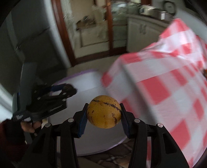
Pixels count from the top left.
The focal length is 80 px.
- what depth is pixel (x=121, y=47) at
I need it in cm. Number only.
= 142.3
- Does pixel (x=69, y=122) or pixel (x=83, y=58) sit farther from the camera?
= pixel (x=83, y=58)
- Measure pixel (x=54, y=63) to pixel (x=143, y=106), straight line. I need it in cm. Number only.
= 152.3
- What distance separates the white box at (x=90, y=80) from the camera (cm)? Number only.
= 37.0
